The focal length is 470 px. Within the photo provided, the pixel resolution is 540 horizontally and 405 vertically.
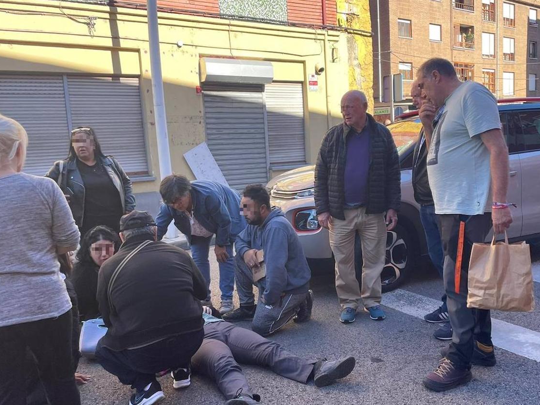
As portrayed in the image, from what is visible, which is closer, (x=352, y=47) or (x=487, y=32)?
(x=352, y=47)

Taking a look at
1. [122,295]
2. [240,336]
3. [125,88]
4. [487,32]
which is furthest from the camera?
[487,32]

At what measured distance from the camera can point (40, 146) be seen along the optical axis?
8597mm

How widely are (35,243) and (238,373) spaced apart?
57.2 inches

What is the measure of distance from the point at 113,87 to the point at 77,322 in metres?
7.15

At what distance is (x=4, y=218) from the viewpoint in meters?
2.03

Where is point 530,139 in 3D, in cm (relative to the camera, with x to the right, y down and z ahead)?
(272, -66, 498)

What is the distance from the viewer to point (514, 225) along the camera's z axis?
4.94 metres

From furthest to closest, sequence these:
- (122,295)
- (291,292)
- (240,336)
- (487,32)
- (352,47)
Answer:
(487,32)
(352,47)
(291,292)
(240,336)
(122,295)

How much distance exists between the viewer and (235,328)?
335cm

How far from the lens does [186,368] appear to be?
3008mm

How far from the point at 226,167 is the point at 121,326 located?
8213 millimetres

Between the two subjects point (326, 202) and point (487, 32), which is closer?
point (326, 202)

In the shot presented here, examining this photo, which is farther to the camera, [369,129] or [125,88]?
[125,88]

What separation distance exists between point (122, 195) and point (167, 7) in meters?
6.67

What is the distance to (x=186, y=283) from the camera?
2.84 m

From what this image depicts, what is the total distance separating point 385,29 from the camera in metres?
31.7

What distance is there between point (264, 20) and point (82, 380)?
961cm

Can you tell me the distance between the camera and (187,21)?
993 centimetres

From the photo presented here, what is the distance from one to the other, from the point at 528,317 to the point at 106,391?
11.1 feet

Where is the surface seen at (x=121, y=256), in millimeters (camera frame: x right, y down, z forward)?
(-879, 319, 2792)

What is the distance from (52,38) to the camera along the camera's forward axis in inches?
332

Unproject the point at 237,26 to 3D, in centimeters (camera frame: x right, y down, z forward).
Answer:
(-73, -396, 1065)
